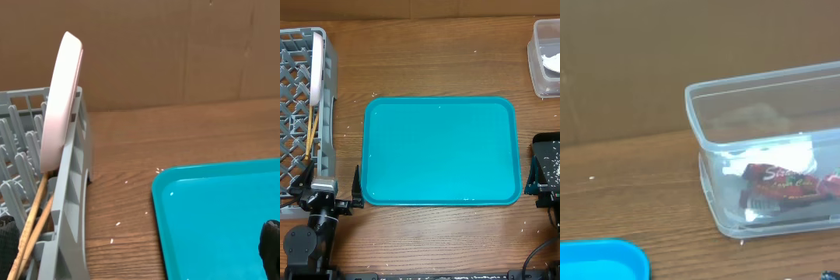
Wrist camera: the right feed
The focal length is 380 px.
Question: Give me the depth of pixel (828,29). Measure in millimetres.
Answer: 598 millimetres

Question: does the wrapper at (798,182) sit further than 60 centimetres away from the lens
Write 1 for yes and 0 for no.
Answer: 0

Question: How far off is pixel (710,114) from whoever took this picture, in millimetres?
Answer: 510 millimetres

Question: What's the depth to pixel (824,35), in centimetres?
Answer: 60.1 centimetres

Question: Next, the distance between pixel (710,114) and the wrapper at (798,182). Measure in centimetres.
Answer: 17.7 centimetres

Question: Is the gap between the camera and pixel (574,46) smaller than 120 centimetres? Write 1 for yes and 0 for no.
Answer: 1

